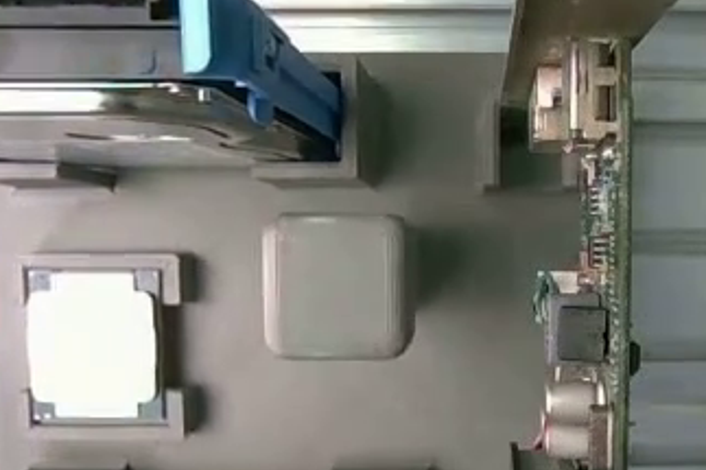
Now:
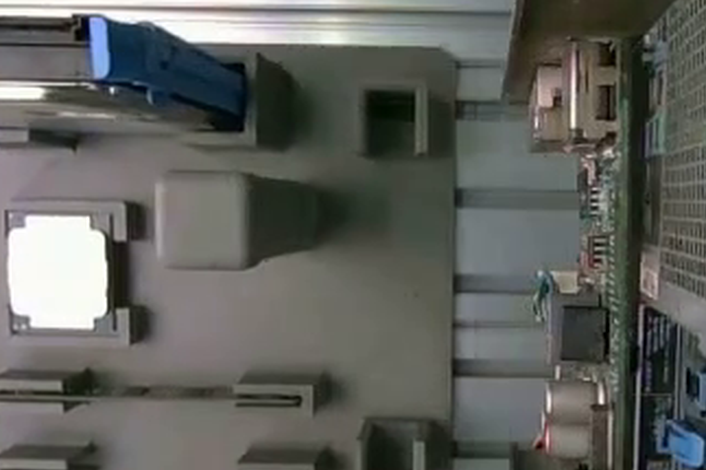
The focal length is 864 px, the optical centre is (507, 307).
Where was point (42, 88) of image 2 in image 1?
[99, 93]
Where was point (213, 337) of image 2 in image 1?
[287, 424]
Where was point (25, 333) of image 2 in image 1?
[49, 424]
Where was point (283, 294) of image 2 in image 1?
[377, 367]
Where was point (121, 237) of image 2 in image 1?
[173, 299]
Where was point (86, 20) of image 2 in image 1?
out of view
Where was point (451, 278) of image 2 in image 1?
hidden
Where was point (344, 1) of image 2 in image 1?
out of view
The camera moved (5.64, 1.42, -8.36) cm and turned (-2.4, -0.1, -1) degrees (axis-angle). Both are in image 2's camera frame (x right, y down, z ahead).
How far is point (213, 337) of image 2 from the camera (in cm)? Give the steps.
Match in image 1: (287, 424)
Lens distortion: small
With the camera's turn undone = (287, 424) rotated by (2.4, 0.1, 1) degrees = (288, 383)
Shift in x = 288 - 213 = 75 px
Pixels from centre = 288 - 507 = -219 px
Depth = (focal length * move right - pixels from centre * move ahead) / shift = (864 * 5.64 - (-219) * (-8.36)) / 75 = (4872.96 - 1830.84) / 75 = 3042.12 / 75 = 40.6 cm
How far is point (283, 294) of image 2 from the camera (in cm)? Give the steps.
Match in image 1: (377, 367)
Lens distortion: small
With the camera's turn undone = (377, 367) rotated by (2.4, 0.1, 1) degrees = (378, 328)
Shift in x = 378 - 283 = 95 px
Pixels from centre = 378 - 507 = -129 px
Depth = (focal length * move right - pixels from centre * move ahead) / shift = (864 * 5.64 - (-129) * (-8.36)) / 95 = (4872.96 - 1078.44) / 95 = 3794.52 / 95 = 39.9 cm
